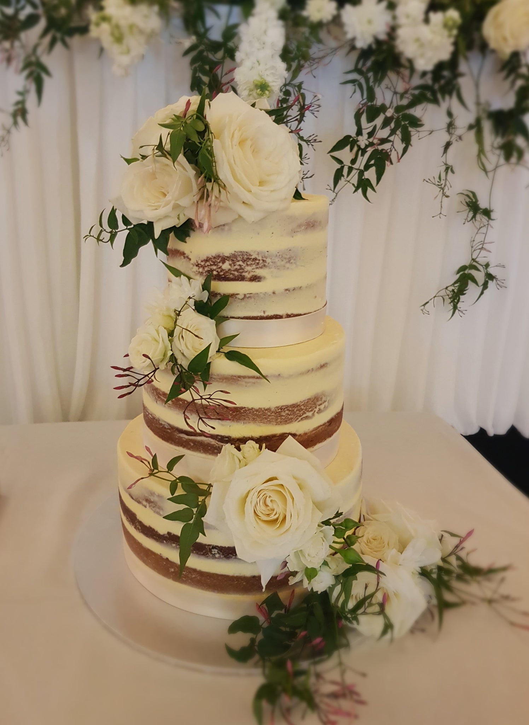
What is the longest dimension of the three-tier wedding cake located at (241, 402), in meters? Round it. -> It comes to about 0.50 m.
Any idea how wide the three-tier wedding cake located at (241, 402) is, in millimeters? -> It's about 213 mm across.
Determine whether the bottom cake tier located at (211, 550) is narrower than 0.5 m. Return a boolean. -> True
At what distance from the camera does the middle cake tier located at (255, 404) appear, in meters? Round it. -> About 0.71 m.
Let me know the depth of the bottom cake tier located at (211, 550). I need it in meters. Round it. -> 0.73 m, roughly.
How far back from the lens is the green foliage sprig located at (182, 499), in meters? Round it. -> Roughly 0.69 m.
